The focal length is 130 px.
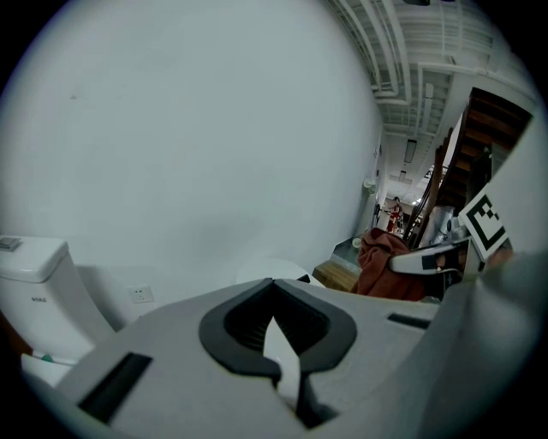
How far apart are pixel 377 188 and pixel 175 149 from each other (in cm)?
192.4

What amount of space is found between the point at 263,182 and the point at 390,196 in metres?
5.92

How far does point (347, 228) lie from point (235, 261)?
1520 mm

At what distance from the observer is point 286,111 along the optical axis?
0.45 metres

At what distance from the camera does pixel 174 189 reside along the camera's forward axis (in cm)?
30.8

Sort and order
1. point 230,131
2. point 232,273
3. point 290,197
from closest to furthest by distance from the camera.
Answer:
point 230,131 → point 232,273 → point 290,197

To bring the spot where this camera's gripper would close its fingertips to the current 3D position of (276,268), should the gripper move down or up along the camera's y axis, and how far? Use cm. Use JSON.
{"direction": "down", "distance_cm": 18.0}

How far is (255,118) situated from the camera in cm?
38.6

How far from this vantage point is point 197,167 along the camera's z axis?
331 millimetres

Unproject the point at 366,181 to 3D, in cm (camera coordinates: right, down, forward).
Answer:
(120.8, -47.4, 144.0)

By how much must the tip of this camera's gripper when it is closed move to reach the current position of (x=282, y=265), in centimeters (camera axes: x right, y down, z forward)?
(3.5, 17.8, 49.4)

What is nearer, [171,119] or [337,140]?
[171,119]

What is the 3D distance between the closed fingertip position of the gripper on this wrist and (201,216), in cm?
37.1

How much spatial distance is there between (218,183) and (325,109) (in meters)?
0.74

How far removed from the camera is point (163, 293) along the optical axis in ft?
1.15

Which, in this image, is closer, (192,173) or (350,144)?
(192,173)

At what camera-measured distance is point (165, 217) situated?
31.3cm

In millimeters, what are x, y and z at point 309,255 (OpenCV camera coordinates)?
(297, 306, 1014)

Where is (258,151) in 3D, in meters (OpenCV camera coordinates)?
(-0.055, -0.243, 0.440)

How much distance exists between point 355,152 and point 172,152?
54.97 inches

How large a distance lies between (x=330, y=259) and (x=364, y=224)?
4.805 ft

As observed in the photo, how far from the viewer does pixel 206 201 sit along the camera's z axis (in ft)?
1.26

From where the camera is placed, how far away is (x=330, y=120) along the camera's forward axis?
2.171 ft

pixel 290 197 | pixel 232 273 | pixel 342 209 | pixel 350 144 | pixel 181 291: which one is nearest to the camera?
pixel 181 291

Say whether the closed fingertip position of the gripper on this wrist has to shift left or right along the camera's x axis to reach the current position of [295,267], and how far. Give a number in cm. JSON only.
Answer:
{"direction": "right", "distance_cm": 10.3}

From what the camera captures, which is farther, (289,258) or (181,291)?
(289,258)

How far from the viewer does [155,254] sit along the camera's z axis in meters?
0.31
